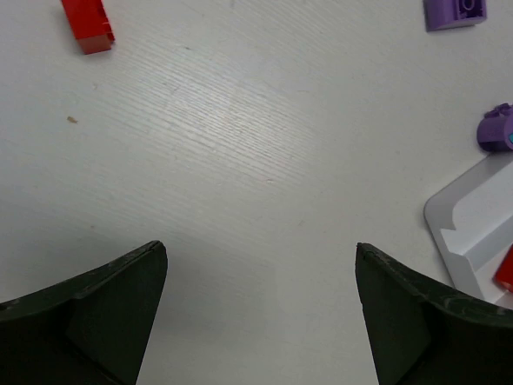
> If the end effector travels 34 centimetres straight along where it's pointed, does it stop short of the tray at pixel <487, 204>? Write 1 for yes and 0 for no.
0
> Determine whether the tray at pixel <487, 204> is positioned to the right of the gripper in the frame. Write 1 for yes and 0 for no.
1
